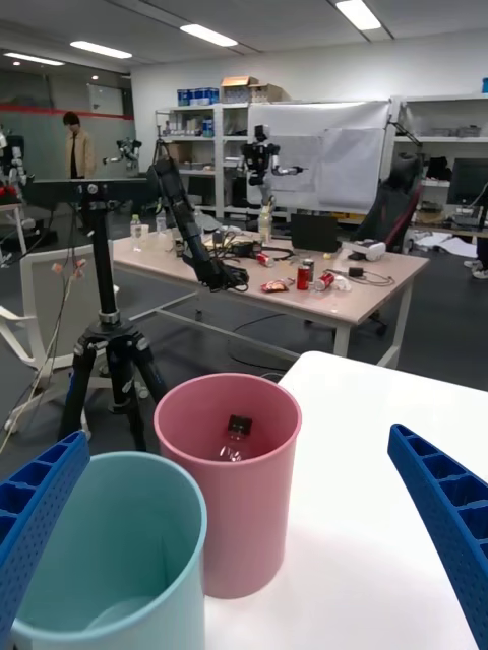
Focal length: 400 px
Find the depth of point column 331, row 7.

463.2 cm

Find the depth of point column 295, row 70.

624.8 cm

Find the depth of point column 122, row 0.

435.5 cm

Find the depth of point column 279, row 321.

325.1 cm

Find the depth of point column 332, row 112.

547.9 cm

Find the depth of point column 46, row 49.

609.0 cm

